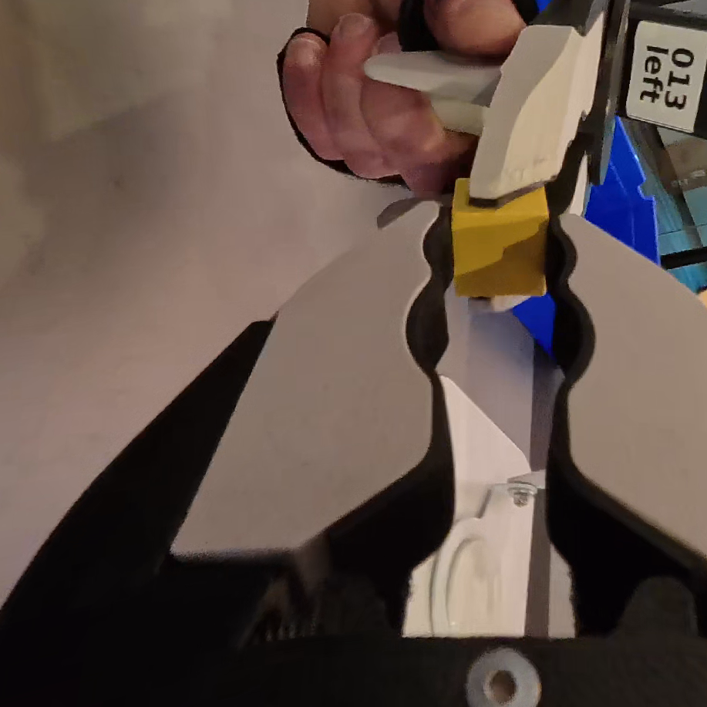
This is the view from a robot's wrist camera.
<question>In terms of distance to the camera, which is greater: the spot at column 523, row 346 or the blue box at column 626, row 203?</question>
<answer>the blue box at column 626, row 203</answer>
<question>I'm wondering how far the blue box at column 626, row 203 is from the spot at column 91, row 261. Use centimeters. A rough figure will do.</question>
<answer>around 55 centimeters</answer>
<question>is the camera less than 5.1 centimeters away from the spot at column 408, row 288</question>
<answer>no</answer>
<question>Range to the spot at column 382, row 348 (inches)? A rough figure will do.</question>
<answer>around 4 inches</answer>
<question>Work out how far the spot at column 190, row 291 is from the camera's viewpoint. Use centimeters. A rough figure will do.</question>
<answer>around 27 centimeters</answer>
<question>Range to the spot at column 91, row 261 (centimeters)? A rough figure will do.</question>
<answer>around 24 centimeters</answer>
